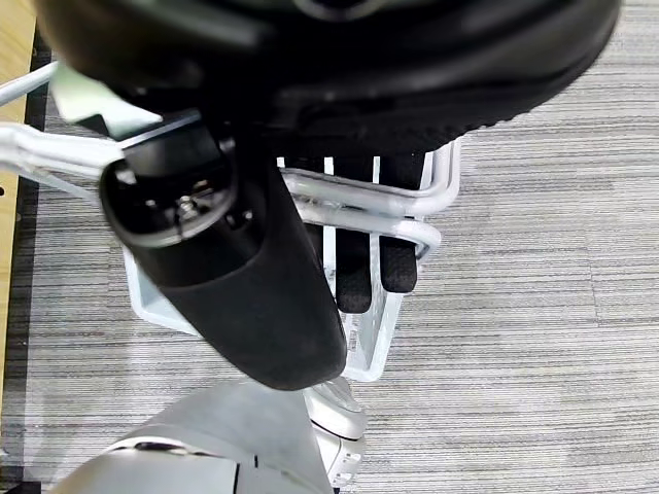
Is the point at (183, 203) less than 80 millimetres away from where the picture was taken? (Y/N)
Y

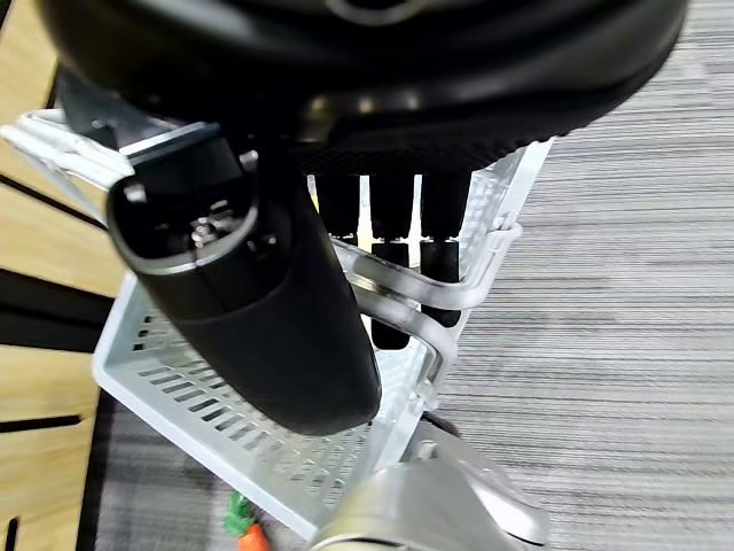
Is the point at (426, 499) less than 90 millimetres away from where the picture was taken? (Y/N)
N

